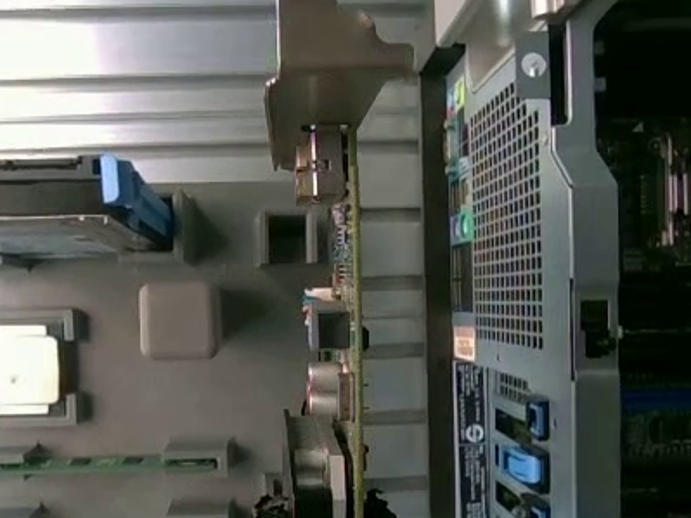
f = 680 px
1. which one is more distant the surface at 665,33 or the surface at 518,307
surface at 665,33
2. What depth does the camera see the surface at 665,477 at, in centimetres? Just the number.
39.7
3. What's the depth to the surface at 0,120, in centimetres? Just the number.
39.0
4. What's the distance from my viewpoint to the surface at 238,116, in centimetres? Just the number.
40.3
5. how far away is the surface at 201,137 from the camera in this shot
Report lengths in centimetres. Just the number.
40.0
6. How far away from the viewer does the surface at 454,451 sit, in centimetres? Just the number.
38.8
